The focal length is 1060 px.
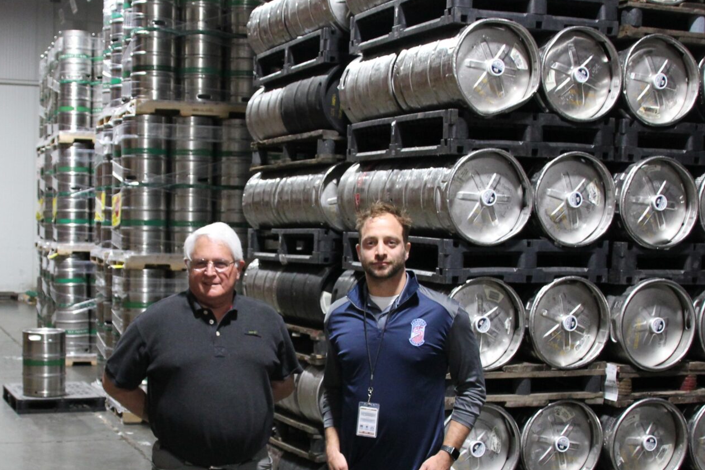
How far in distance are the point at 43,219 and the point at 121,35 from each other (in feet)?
19.5

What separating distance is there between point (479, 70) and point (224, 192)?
6230mm

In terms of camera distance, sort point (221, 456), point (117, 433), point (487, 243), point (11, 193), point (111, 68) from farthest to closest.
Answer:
point (11, 193) → point (111, 68) → point (117, 433) → point (487, 243) → point (221, 456)

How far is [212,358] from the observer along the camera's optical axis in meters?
4.04

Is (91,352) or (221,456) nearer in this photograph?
(221,456)

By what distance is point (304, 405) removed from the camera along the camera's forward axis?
20.7 feet

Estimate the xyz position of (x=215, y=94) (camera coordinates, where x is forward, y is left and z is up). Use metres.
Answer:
(11.04, 1.43, 1.46)

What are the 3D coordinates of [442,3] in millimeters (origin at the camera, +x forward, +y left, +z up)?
(5640, -462, 1199)

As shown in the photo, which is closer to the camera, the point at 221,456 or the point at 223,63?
the point at 221,456

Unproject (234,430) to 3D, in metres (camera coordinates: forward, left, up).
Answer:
(3.99, 0.45, -0.75)

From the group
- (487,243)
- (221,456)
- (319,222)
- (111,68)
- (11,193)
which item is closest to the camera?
(221,456)

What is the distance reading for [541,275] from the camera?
17.4 ft

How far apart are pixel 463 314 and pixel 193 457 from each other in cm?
118

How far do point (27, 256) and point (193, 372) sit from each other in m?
24.1

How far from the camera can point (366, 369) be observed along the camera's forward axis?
4054 mm

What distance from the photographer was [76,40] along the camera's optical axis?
15271 mm

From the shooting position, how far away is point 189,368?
4.01 meters

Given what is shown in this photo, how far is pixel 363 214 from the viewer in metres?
5.26

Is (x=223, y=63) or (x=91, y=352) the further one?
(x=91, y=352)

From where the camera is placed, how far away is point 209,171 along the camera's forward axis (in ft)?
36.6

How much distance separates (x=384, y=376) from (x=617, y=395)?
6.20 ft

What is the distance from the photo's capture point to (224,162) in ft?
36.5

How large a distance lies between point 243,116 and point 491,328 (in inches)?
260
